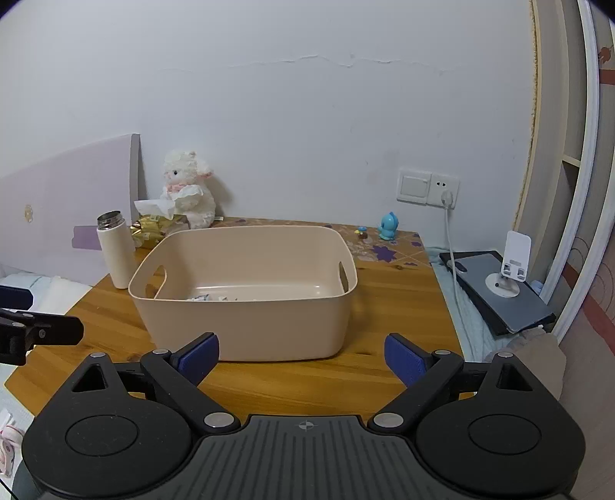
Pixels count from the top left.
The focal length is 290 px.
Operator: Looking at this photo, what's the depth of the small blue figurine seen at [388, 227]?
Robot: around 0.702 m
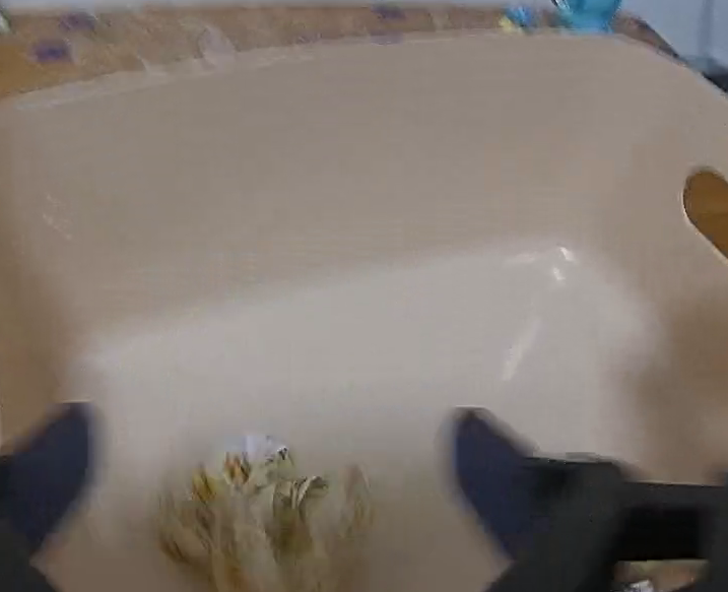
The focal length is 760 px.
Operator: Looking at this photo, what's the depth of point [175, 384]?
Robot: around 0.297 m
